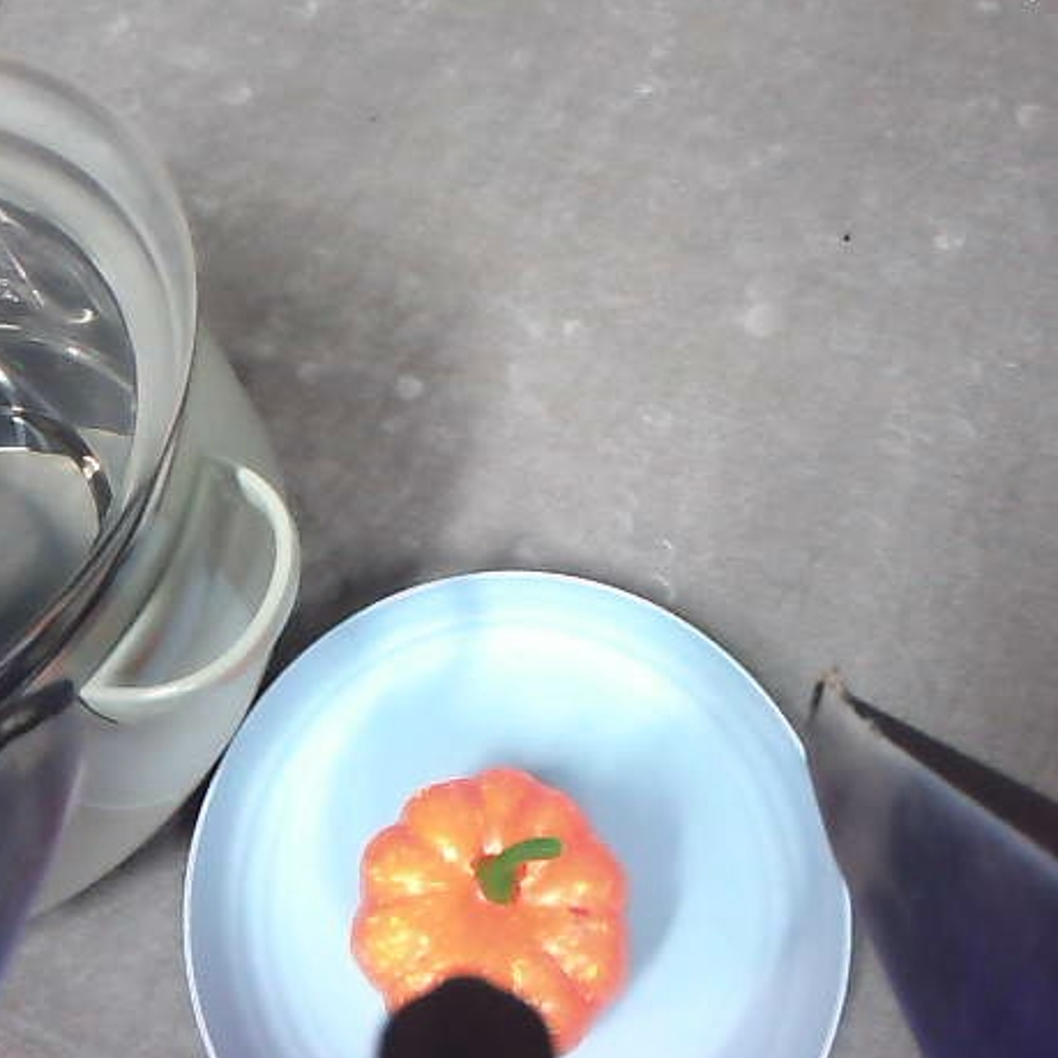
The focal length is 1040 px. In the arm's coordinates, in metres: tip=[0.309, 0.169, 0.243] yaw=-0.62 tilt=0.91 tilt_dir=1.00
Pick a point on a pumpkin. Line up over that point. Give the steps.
Pumpkin: pixel (489, 909)
Going straight down, the gripper lands at: (482, 927)
Offset right in the image ≈ 0.002 m
Offset up in the image ≈ 0.004 m
Image right, in the arm's axes = (cos(yaw), sin(yaw)) = (cos(-0.62), sin(-0.62)) = (0.814, -0.581)
Image up, in the arm's axes = (-sin(yaw), cos(yaw)) = (0.581, 0.814)
Move = offset right * image right + offset up * image up = 0.002 * (0.814, -0.581) + 0.004 * (0.581, 0.814) = (0.004, 0.002) m
Target = tip + move = (0.309, 0.169) + (0.004, 0.002) = (0.313, 0.171) m
Distance to move = sqrt(0.004^2 + 0.002^2) = 0.004 m
Already lined up (within 0.02 m)? 0.004 < 0.02, so yes
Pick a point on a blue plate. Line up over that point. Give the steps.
Blue plate: pixel (708, 766)
Going straight down, the gripper lands at: (482, 927)
Offset right in the image ≈ 0.074 m
Offset up in the image ≈ 0.056 m
Image right, in the arm's axes = (cos(yaw), sin(yaw)) = (cos(-0.62), sin(-0.62)) = (0.814, -0.581)
Image up, in the arm's axes = (-sin(yaw), cos(yaw)) = (0.581, 0.814)
Move = offset right * image right + offset up * image up = 0.074 * (0.814, -0.581) + 0.056 * (0.581, 0.814) = (0.093, 0.003) m
Target = tip + move = (0.309, 0.169) + (0.093, 0.003) = (0.402, 0.172) m
Distance to move = sqrt(0.093^2 + 0.003^2) = 0.093 m
Already lined up (within 0.02 m)? 0.093 >= 0.02, so no
